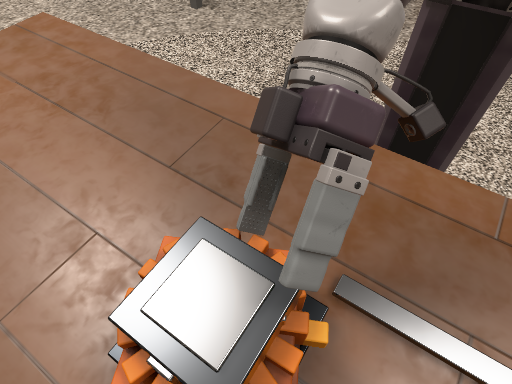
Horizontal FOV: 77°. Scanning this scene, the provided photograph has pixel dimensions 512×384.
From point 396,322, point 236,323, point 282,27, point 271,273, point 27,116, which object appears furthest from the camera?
point 282,27

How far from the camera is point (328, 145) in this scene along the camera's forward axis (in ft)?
0.72

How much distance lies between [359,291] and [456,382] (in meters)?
0.12

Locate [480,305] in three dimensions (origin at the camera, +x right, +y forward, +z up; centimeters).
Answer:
(25.5, 36.5, -12.9)

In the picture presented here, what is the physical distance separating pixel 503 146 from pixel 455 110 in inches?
43.94

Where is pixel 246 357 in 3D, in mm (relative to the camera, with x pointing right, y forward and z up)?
(-7, 223, -115)

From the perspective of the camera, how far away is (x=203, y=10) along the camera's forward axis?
269.3 centimetres

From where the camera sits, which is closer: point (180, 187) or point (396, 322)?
point (396, 322)

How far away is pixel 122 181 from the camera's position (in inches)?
19.15

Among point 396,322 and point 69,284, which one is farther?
point 69,284

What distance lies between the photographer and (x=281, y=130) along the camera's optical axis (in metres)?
0.23

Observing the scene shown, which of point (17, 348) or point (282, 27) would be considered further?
point (282, 27)

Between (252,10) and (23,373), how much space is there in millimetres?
2901

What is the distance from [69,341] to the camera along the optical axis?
35.0 centimetres

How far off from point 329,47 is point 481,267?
34.5 centimetres

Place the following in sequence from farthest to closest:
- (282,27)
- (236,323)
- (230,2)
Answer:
(230,2)
(282,27)
(236,323)

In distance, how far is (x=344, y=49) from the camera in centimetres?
21.1

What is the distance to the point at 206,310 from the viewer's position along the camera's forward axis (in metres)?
0.24

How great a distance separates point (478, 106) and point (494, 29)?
0.19 m

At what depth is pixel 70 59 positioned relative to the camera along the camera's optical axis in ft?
2.29

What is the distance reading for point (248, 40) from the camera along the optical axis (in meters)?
2.38

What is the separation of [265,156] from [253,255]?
0.09 meters

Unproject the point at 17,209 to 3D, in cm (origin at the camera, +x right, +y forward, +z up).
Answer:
(-34.0, 45.9, -2.5)
